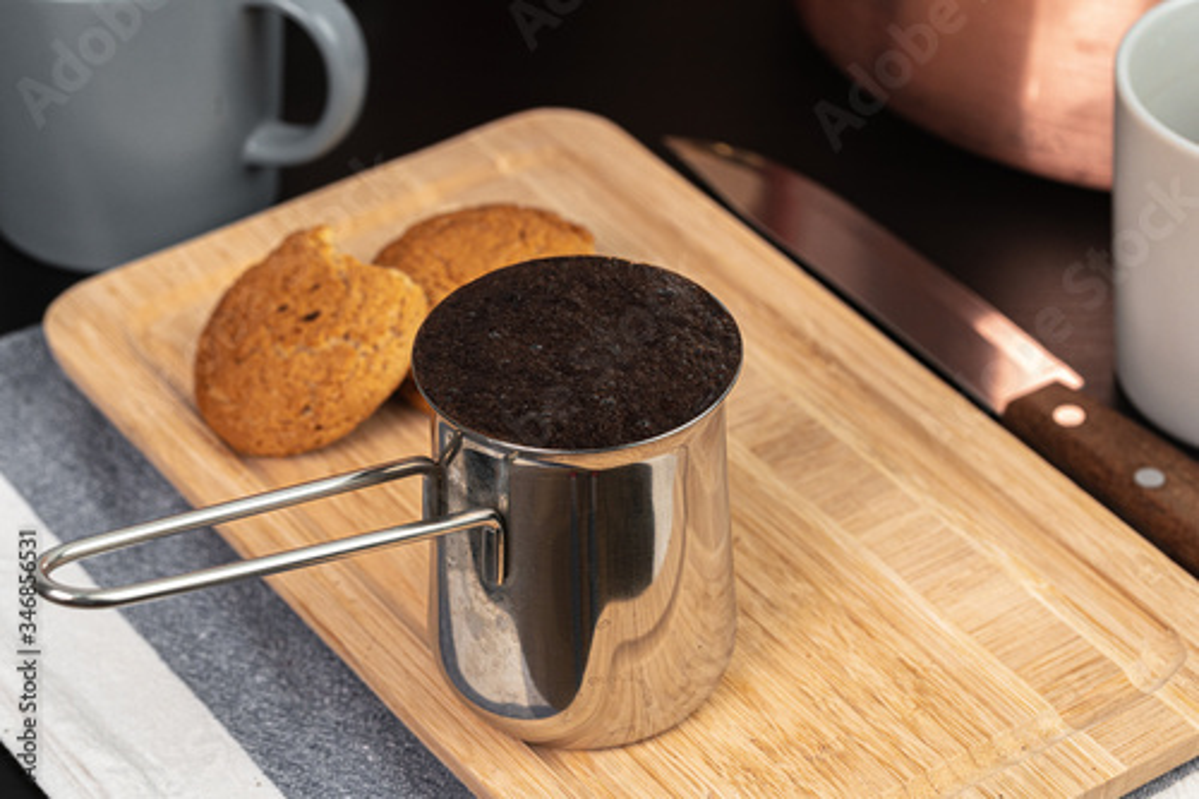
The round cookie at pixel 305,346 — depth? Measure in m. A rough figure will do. 0.69
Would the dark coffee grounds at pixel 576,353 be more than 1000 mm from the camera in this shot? no
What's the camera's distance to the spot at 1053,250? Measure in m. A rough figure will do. 0.81
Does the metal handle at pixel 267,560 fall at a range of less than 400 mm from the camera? no
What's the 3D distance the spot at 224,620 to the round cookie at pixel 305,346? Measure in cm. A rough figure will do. 8
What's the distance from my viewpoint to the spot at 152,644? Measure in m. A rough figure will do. 0.68
